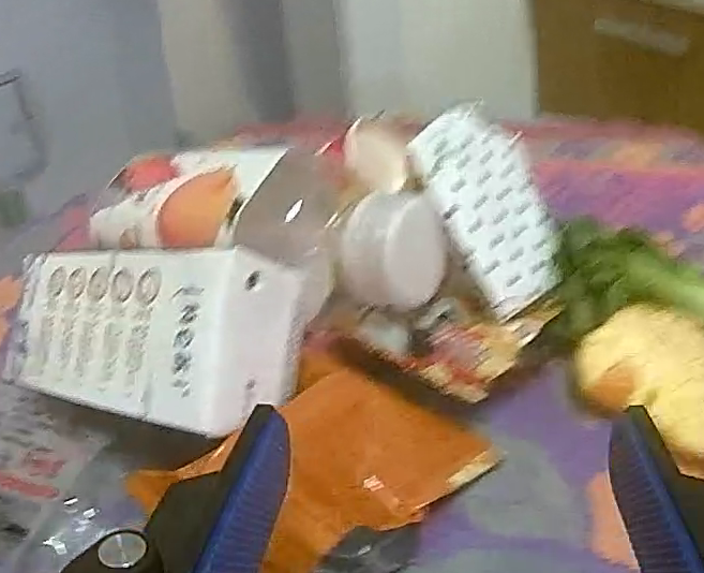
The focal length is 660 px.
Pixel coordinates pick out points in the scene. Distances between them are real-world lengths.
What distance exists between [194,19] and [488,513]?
0.953 m

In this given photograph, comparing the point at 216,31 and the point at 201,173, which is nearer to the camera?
the point at 201,173

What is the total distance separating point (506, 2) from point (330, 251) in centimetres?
66.9

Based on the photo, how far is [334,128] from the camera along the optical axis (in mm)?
507

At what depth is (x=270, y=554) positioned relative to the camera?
6.47 inches

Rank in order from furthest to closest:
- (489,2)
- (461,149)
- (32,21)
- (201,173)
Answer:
1. (32,21)
2. (489,2)
3. (201,173)
4. (461,149)

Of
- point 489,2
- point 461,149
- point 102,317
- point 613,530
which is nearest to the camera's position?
point 613,530

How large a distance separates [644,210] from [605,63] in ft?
1.423

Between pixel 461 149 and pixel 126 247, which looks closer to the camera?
pixel 461 149

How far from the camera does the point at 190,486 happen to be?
0.096m

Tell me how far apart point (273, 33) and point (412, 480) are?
0.990 metres

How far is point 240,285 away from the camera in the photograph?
19.2cm

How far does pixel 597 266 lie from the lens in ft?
0.792

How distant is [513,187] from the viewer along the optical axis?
252 millimetres

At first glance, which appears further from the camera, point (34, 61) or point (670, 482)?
point (34, 61)

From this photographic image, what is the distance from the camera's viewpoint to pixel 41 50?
72.75 inches

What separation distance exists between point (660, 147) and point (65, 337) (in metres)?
0.357

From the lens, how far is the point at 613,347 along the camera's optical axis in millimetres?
218

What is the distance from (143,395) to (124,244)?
0.348 ft

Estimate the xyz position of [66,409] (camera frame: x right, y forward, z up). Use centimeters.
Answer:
(-12.9, 27.3, -5.4)

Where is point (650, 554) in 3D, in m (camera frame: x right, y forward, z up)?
(0.042, 0.083, -0.040)

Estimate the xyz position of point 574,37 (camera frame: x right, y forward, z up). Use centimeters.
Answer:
(26.0, 71.7, 29.9)

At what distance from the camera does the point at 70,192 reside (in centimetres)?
210.4
